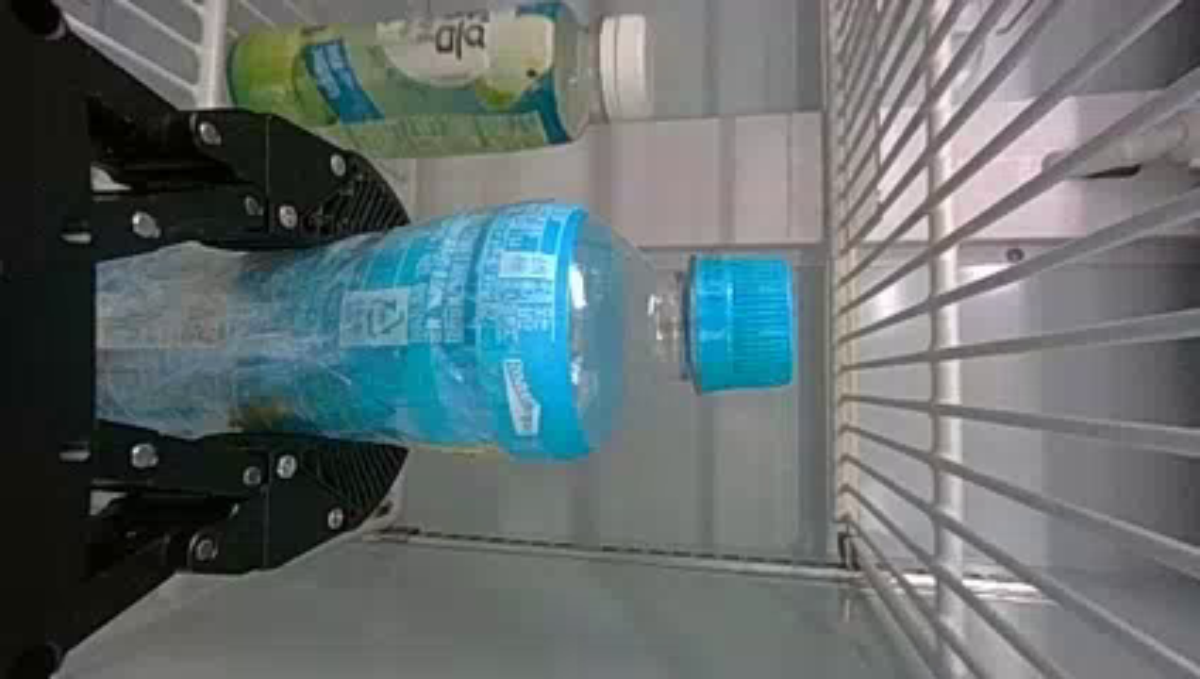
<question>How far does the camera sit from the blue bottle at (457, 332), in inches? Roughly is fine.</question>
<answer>5 in, roughly.</answer>
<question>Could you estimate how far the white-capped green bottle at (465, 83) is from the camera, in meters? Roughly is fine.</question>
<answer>Its depth is about 0.24 m.</answer>
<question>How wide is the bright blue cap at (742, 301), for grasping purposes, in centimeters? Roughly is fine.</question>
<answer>Probably around 2 cm.</answer>
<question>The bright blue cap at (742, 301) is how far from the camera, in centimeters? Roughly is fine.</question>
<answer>It's 14 cm away.</answer>
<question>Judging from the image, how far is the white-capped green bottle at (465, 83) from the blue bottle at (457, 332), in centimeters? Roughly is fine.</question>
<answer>Estimated: 15 cm.</answer>
